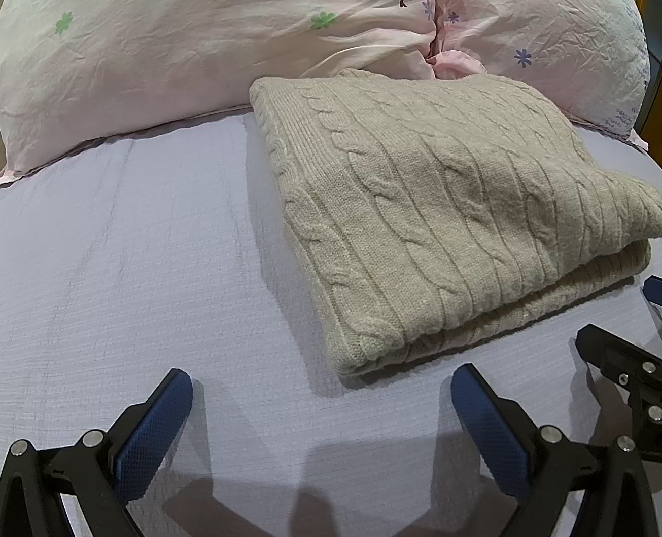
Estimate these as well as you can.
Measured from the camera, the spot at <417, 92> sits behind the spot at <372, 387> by 4.5 cm.
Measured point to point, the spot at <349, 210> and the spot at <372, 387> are 6.3 cm apart.
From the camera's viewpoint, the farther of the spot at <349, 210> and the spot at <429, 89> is the spot at <429, 89>.
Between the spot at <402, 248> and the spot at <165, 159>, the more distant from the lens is the spot at <165, 159>.
